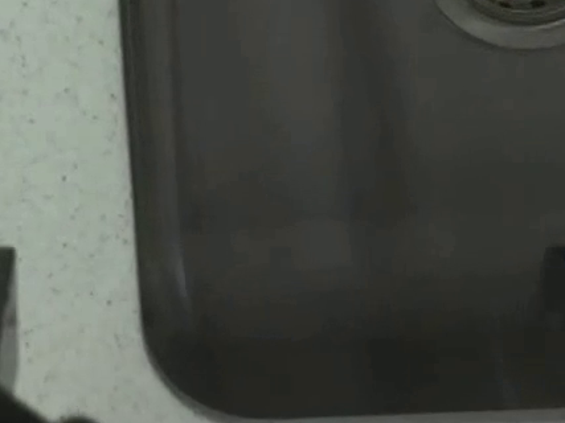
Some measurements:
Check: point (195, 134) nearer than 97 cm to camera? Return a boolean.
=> True
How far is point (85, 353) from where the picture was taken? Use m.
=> That's 0.338 m.
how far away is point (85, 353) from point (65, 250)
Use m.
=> Roughly 0.039 m.
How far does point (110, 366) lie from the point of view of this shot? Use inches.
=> Around 13.4 in.
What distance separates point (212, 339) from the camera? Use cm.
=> The camera is 47.2 cm from point (212, 339).
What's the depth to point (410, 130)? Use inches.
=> Roughly 19.5 in from the viewpoint.
